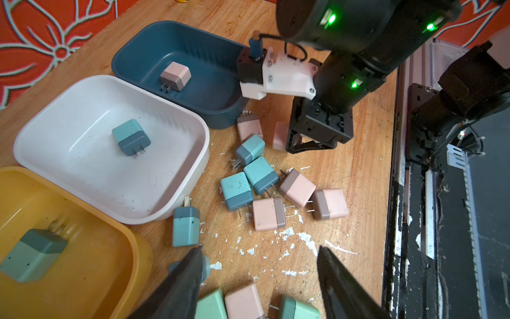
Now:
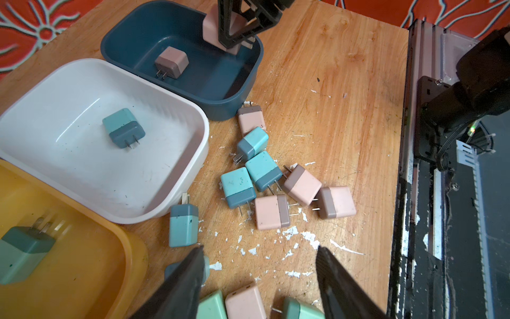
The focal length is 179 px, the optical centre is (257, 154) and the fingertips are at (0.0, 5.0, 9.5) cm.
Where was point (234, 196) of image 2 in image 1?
[233, 198]
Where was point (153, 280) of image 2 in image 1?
[157, 279]
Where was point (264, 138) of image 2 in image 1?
[261, 145]
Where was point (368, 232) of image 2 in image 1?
[362, 232]
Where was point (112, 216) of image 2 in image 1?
[120, 217]
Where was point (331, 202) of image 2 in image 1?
[325, 204]
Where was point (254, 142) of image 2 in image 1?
[252, 148]
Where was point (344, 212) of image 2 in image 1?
[337, 213]
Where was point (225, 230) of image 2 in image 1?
[225, 231]
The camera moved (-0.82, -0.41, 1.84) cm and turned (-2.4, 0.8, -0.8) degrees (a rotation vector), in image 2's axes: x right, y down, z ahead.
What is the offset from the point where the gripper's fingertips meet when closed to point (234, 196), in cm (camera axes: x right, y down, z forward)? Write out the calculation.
Same point in image 1: (233, 198)
Lens distortion: small
Without the rotation = (233, 198) rotated by (2.4, -0.8, 0.8) degrees = (230, 190)
Disparity in y = 190 - 196 = -6 px, too small to triangulate
Estimated depth: about 24.6 cm
Right of the camera: about -3.3 cm
Down from the camera: about 5.4 cm
From the fingertips = (right, down, depth) - fingertips = (-3.3, 5.4, 24.6) - (0.0, 5.0, 9.5) = (-3.3, 0.4, 15.1) cm
Between the fingers? no
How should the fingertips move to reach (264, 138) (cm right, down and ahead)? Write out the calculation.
Same point in image 1: (261, 145)
Lens distortion: small
Without the rotation = (261, 145) rotated by (2.4, -0.8, 0.8) degrees = (259, 138)
Disparity in x = 259 - 264 = -5 px, too small to triangulate
Estimated depth: about 27.0 cm
Right of the camera: about 1.1 cm
Down from the camera: about -2.2 cm
From the fingertips = (right, down, depth) - fingertips = (1.1, -2.2, 27.0) - (0.0, 5.0, 9.5) = (1.1, -7.2, 17.5) cm
Between the fingers? no
